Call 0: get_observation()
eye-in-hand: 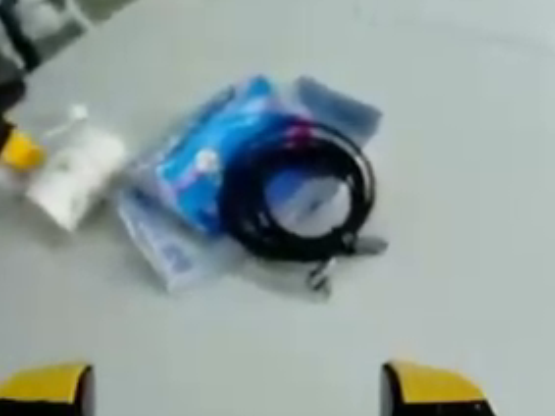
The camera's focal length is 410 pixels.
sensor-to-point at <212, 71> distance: 44.8 cm
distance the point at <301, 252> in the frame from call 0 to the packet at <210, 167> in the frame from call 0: 9.5 cm
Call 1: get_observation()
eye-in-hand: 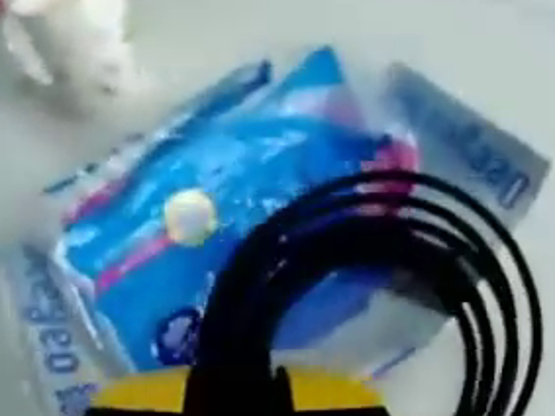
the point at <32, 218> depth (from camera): 18.2 cm
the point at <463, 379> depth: 12.1 cm
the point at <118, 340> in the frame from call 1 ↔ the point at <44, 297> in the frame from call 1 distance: 3.7 cm
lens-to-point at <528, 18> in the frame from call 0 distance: 45.1 cm
